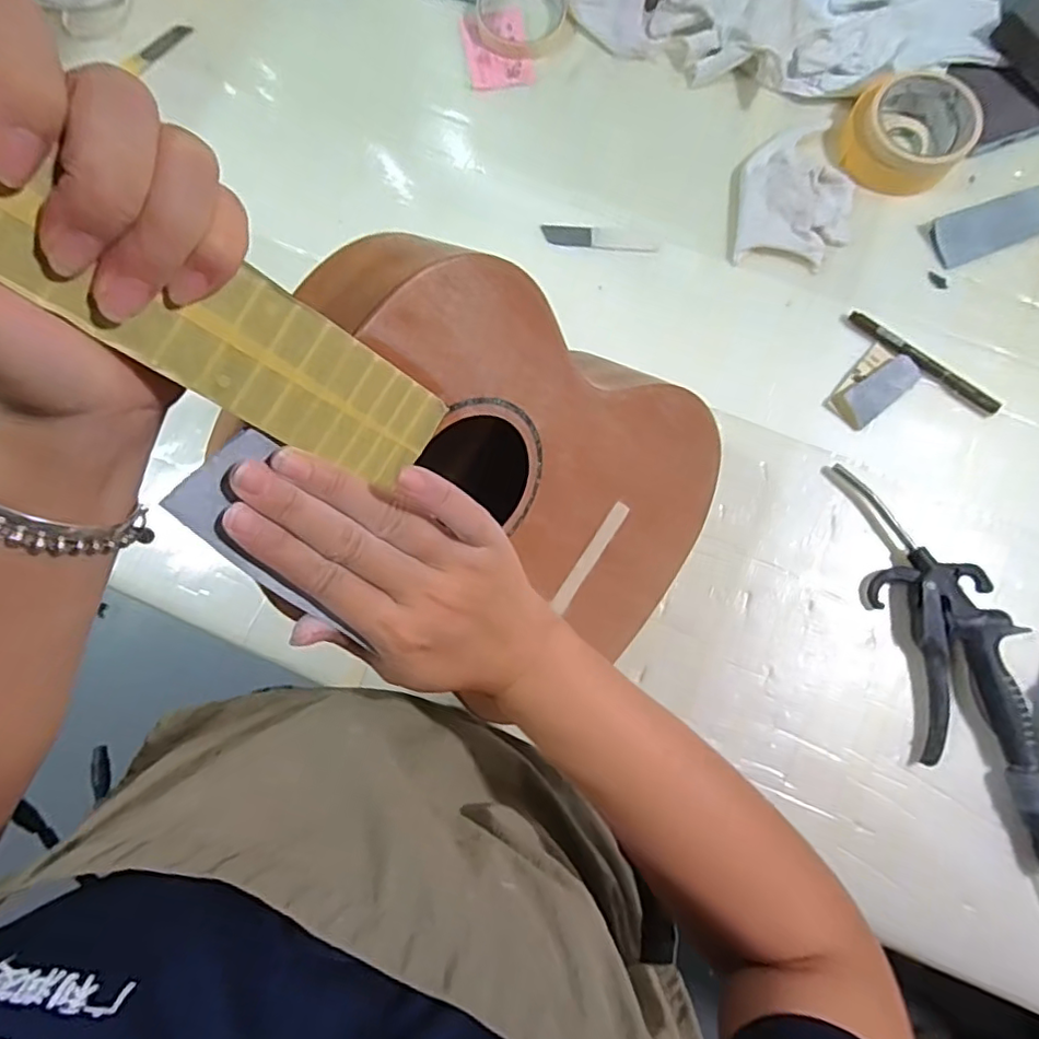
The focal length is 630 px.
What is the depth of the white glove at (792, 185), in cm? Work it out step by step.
Edge pixels: (813, 123), (813, 268)
Physical size across the view: about 12.5 cm
Size in the image = 268 - 123 = 145 px
Distance = focal length * physical size / size in the image = 630 * 12.5 / 145 = 54.3 cm
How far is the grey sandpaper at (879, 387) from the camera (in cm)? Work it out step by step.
Edge pixels: (907, 356), (847, 425)
Physical size across the view: about 7.5 cm
Size in the image = sqrt((907 - 847)^2 + (425 - 356)^2) = 91 px
Distance = focal length * physical size / size in the image = 630 * 7.5 / 91 = 51.9 cm
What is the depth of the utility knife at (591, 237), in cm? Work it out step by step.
Edge pixels: (542, 234), (656, 243)
Physical size across the view: about 10.0 cm
Size in the image = sqrt((656 - 542)^2 + (243 - 234)^2) = 114 px
Distance = focal length * physical size / size in the image = 630 * 10.0 / 114 = 55.3 cm
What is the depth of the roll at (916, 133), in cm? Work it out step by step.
Edge pixels: (832, 133), (981, 133)
Physical size across the view: about 12.6 cm
Size in the image = 981 - 832 = 149 px
Distance = focal length * physical size / size in the image = 630 * 12.6 / 149 = 53.3 cm
